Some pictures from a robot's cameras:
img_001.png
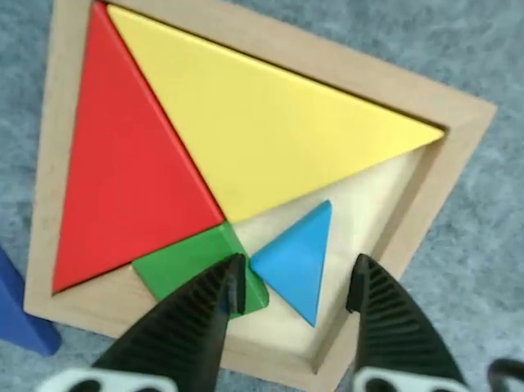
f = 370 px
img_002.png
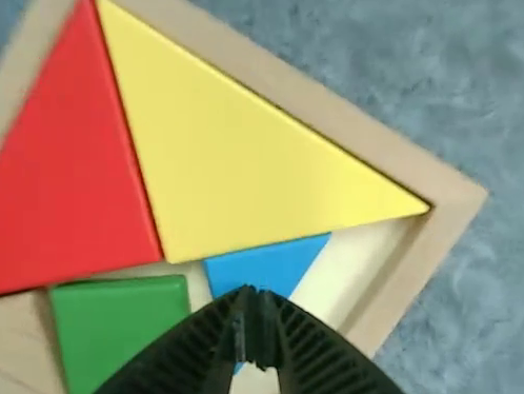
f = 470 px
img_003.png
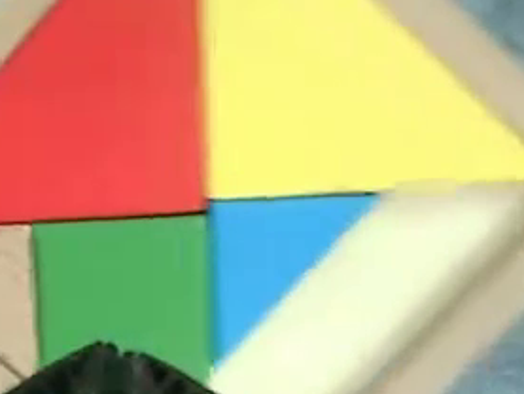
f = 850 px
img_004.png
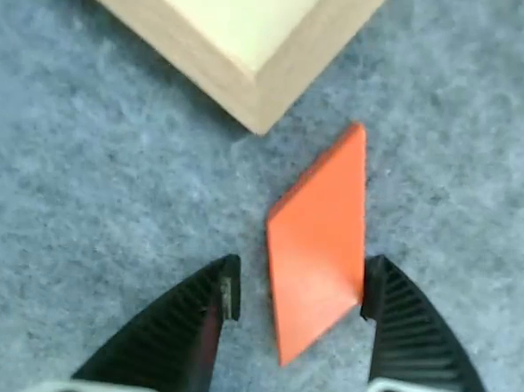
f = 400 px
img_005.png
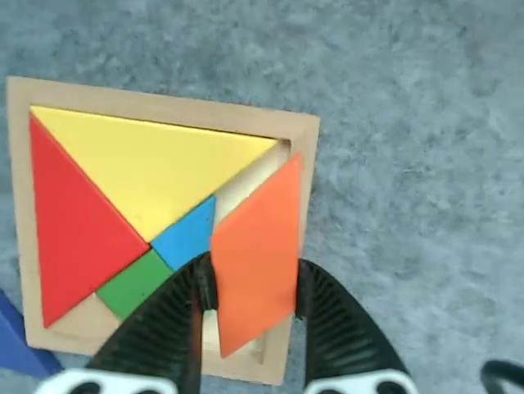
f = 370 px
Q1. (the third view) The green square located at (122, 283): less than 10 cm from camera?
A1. no

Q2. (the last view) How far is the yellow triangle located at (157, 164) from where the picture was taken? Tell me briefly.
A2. Around 14.6 cm.

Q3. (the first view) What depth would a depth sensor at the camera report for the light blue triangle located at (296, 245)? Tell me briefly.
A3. Looks like 12.1 cm.

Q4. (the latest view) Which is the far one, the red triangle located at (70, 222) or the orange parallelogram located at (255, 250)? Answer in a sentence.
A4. My answer is the red triangle.

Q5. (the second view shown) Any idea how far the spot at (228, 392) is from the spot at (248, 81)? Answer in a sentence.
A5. I'd say 7.4 cm.

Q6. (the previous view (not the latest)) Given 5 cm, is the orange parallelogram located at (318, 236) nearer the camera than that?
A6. no

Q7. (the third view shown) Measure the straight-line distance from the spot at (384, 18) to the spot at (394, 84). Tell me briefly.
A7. About 1.3 cm apart.

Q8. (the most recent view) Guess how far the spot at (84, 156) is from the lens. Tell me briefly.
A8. Maybe 14.7 cm.

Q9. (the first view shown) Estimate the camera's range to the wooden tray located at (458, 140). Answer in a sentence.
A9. I'd estimate 10.8 cm.

